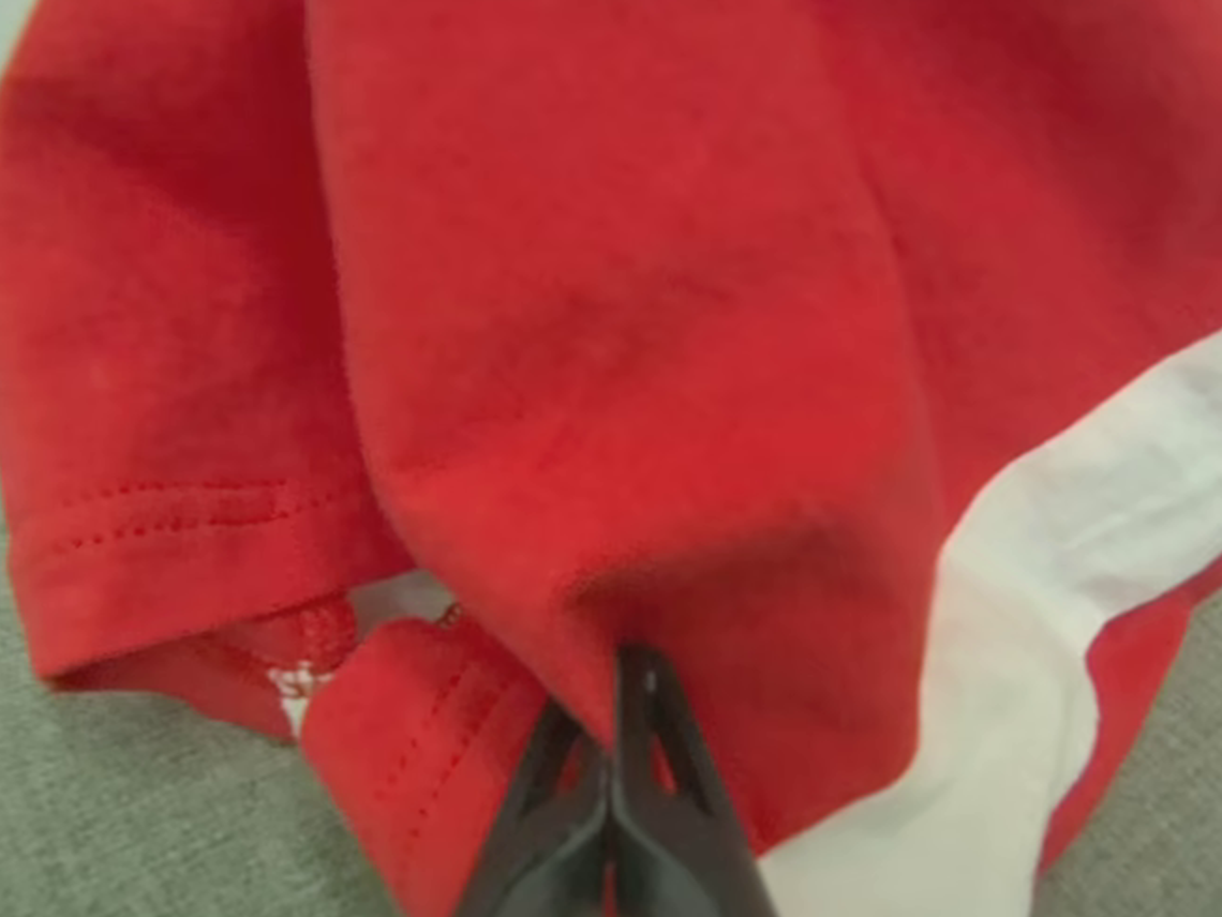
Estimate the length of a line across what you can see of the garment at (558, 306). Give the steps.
Actual span ≈ 18.3 cm
Opposite edges: (30, 24), (1179, 638)
Apparent span = √((1179 − 30)² + (638 − 24)²) = 1303 px
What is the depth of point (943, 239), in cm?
12.7
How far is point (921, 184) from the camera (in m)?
0.125
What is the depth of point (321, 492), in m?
0.121
